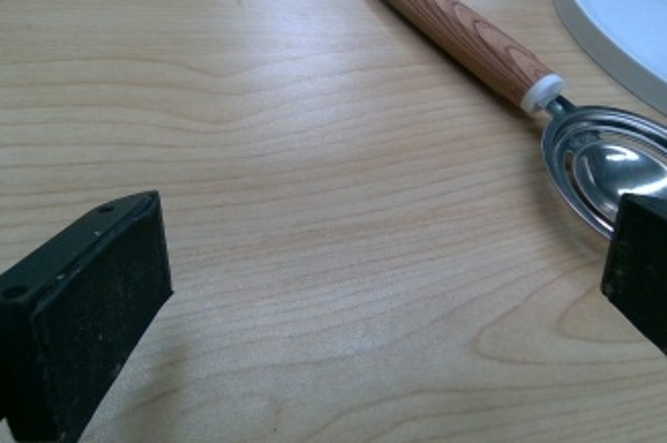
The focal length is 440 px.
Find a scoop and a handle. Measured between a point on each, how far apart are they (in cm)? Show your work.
Scoop: at (613, 153), depth ≈ 16.0 cm
Handle: at (499, 61), depth ≈ 17.4 cm
Offset in the image plane ≈ 5.3 cm
Depth offset = 17.4 − 16.0 = 1.4 cm
Straight-line distance = √(offset in the image plane² + depth offset²) = √(5.3² + 1.4²) = 5.5 cm
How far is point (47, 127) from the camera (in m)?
0.14
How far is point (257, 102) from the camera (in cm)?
16.0
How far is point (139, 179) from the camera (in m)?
0.13
